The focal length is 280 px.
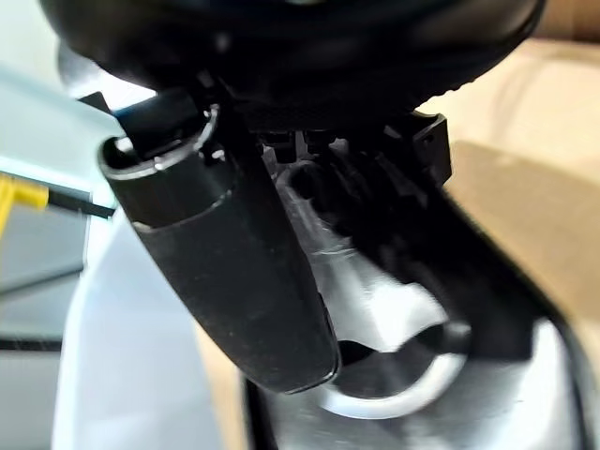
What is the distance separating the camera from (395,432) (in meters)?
0.123

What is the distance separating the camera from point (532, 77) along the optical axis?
0.473 ft

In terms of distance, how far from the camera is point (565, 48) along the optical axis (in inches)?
5.39

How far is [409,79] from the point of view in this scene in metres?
0.049

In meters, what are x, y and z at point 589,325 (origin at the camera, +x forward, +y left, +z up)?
(0.107, -0.111, -0.035)

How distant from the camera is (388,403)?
0.127 metres

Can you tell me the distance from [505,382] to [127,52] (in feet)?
0.502

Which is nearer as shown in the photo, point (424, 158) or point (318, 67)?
point (318, 67)

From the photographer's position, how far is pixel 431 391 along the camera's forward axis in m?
0.120

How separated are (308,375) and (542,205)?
127 millimetres

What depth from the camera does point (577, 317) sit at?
0.109m

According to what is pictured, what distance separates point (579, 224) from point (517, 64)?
0.307 ft

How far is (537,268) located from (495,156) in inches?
2.38

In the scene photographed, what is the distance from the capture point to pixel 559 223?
121 millimetres

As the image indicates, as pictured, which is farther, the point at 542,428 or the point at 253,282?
the point at 542,428

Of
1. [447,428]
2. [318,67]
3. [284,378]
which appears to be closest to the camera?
[318,67]

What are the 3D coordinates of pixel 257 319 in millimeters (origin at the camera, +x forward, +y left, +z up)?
(70, 10, -21)

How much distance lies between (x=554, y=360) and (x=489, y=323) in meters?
0.023

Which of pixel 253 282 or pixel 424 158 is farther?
pixel 424 158

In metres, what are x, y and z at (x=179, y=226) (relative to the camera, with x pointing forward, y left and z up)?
(0.053, 0.022, 0.001)

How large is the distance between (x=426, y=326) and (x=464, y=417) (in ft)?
0.119

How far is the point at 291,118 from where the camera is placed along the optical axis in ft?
0.190

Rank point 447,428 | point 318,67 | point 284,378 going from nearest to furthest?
1. point 318,67
2. point 284,378
3. point 447,428
